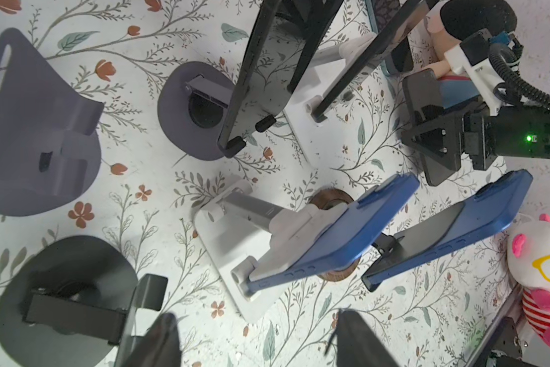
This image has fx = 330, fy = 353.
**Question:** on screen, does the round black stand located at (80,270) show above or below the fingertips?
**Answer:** The round black stand located at (80,270) appears above the fingertips in the frame.

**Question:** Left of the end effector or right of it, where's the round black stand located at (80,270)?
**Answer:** Left, that's it.

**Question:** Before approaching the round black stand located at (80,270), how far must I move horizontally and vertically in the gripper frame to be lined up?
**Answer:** Shift 12.7 centimetres to the left and 9.6 centimetres down.

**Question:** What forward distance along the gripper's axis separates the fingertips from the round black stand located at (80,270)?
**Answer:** Around 11.4 centimetres to go.

